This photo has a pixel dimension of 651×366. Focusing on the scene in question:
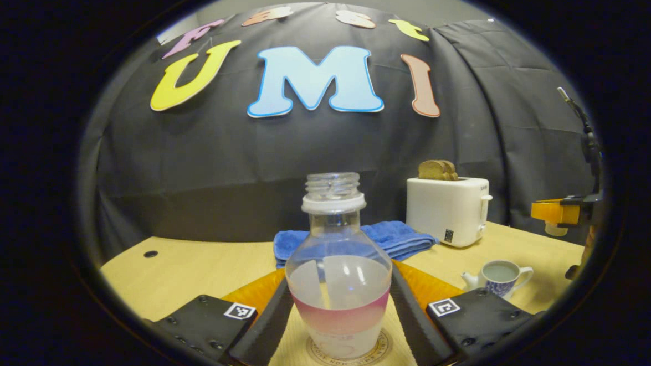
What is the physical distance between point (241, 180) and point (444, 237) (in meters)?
0.535

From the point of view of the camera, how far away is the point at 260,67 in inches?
16.26

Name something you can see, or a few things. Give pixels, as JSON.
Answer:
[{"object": "round printed coaster", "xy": [350, 364]}, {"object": "light wooden desk", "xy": [193, 267]}]

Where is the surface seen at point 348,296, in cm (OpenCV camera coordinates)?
(1.1, 6.9, 7.6)

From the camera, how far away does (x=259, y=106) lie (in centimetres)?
41.6

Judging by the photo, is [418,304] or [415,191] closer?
[418,304]

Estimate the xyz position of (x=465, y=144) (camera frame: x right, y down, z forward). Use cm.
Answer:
(53.8, -17.6, 51.6)

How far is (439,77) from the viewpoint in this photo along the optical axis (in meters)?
0.500

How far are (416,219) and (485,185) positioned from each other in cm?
22.1

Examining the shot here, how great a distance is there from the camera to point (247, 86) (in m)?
0.412

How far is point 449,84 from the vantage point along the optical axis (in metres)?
0.505

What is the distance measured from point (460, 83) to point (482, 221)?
710mm

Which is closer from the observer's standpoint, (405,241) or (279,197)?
(405,241)

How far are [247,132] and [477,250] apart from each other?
661 mm

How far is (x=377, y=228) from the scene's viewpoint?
452mm

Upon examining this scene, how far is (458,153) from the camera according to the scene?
0.521 m

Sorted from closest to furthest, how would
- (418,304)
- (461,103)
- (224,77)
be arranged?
(418,304)
(224,77)
(461,103)

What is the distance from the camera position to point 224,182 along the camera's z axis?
417mm
